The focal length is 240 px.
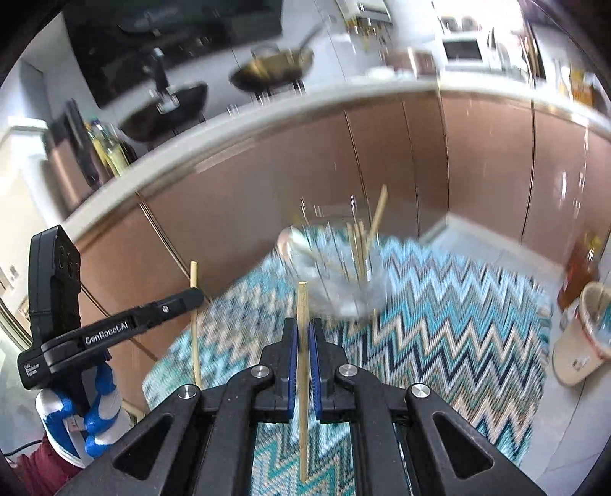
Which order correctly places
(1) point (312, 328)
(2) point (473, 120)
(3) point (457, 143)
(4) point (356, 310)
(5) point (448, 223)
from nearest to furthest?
(1) point (312, 328), (4) point (356, 310), (2) point (473, 120), (3) point (457, 143), (5) point (448, 223)

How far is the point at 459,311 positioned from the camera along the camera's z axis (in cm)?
29.9

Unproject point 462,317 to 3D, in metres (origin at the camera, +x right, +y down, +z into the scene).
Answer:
(0.243, 0.078, 0.289)

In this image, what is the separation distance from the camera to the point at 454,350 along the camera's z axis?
10.12 inches

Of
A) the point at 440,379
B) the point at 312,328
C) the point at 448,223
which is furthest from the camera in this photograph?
the point at 448,223

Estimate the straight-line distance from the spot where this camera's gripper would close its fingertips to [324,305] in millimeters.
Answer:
238

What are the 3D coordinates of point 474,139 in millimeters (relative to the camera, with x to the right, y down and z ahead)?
(747, -543, 697)

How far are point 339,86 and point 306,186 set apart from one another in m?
0.312

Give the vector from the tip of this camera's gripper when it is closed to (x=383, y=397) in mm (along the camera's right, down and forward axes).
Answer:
(24, 5, -68)

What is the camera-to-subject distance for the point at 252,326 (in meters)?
0.412

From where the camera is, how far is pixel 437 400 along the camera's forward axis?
0.184 feet

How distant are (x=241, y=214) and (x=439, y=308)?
463 mm

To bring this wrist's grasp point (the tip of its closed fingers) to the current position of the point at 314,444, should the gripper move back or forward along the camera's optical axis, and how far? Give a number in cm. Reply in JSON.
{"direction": "forward", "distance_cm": 9.7}

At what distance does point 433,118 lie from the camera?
2.425 feet

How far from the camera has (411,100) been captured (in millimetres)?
645

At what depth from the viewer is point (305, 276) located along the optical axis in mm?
332

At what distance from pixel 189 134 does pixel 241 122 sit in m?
0.117

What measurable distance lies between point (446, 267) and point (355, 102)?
0.522 m

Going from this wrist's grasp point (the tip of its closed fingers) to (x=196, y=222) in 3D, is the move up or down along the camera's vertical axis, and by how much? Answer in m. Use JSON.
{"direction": "up", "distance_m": 0.135}

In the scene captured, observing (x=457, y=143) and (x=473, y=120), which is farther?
(x=457, y=143)

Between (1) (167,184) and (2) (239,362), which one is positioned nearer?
(2) (239,362)

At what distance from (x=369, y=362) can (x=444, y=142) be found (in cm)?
106.4

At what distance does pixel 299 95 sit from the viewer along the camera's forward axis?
0.467 metres

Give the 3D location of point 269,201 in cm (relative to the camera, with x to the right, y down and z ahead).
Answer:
(-8.0, -15.9, 56.7)

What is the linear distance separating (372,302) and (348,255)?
91 millimetres

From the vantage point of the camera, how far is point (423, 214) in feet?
3.134

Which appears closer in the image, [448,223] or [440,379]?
[440,379]
